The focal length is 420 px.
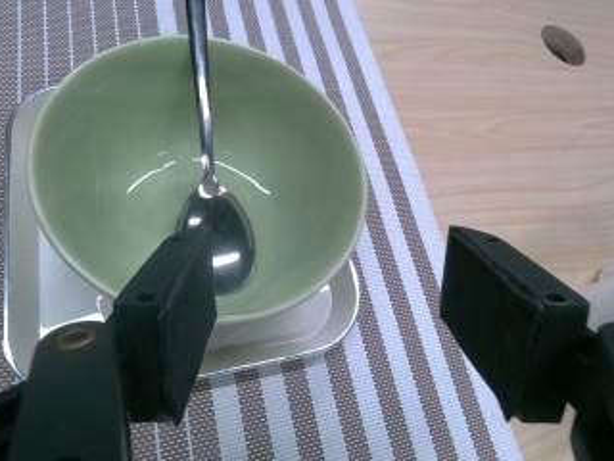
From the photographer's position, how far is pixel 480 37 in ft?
1.180

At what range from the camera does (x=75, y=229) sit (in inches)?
5.75

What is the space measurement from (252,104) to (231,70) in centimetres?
1.8

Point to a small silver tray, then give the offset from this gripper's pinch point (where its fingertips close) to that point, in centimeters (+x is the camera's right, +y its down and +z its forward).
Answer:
[20,296], offset (-12.6, 2.1, 5.6)

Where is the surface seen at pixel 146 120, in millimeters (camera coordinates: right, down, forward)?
(-72, -49, 182)

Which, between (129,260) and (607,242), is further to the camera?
(607,242)

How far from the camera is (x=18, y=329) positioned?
16.1cm

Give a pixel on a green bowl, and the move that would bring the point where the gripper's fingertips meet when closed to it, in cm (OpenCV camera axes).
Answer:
(112, 145), offset (-8.8, -4.4, 6.0)

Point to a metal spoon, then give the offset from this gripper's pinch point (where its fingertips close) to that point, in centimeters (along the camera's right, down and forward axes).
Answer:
[204,145], offset (-4.9, -4.5, 6.7)

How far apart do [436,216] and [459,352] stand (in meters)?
0.083

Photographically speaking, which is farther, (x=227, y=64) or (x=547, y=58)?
(x=547, y=58)

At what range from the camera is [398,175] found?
0.878 feet

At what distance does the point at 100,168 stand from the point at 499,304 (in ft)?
0.521

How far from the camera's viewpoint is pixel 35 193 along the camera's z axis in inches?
4.96

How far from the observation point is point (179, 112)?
18.9 cm

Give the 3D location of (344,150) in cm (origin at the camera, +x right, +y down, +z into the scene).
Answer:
(1.6, -3.4, 17.8)

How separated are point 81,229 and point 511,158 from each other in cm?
28.6

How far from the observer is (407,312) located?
0.758 feet

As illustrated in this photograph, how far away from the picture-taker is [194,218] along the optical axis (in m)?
0.180

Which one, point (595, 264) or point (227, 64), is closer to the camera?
point (227, 64)
